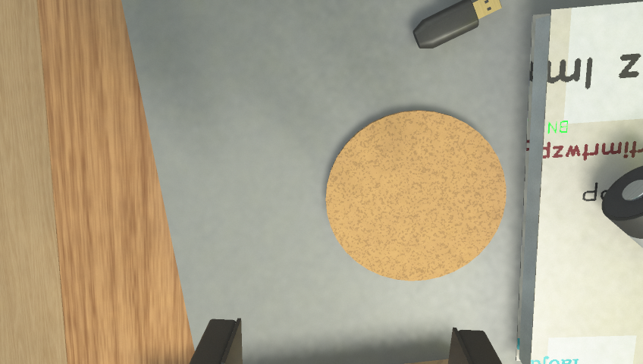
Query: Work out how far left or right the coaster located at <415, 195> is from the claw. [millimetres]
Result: 41 mm to the right or so.
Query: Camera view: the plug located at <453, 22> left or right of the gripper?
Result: Looks like right.
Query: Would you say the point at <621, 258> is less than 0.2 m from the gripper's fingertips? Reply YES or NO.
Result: YES.
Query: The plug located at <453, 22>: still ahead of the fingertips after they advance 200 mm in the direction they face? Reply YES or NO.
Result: NO.
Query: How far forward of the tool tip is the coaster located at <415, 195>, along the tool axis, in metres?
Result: About 0.095 m, forward only.
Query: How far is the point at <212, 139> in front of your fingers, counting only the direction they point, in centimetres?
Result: 10.3 cm from the fingertips.
